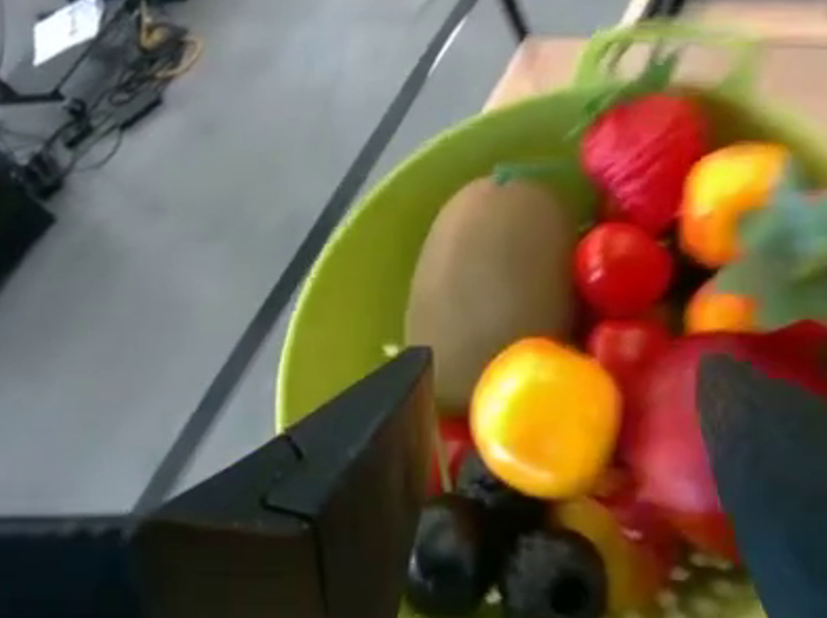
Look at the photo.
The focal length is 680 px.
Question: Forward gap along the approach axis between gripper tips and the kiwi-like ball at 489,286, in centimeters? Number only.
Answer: 6.4

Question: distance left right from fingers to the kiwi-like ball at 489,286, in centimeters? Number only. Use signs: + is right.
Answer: -1.4

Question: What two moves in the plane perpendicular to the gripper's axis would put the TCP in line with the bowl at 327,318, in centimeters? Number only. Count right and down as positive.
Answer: (-6.1, 2.7)

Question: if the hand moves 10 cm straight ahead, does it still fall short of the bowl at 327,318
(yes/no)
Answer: no

